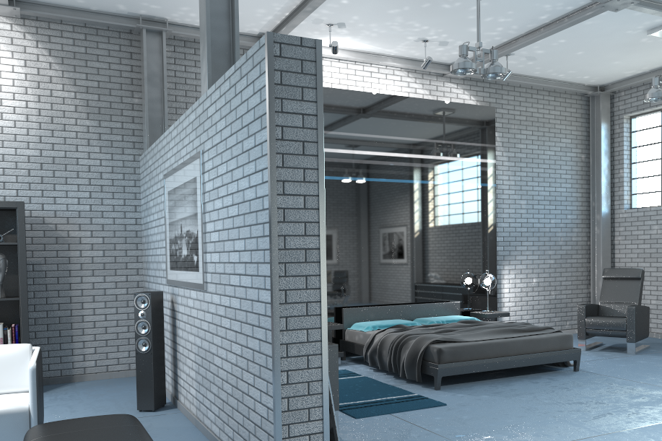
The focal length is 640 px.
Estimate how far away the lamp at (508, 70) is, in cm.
862.4
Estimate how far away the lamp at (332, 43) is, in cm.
741.8
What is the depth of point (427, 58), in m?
7.957
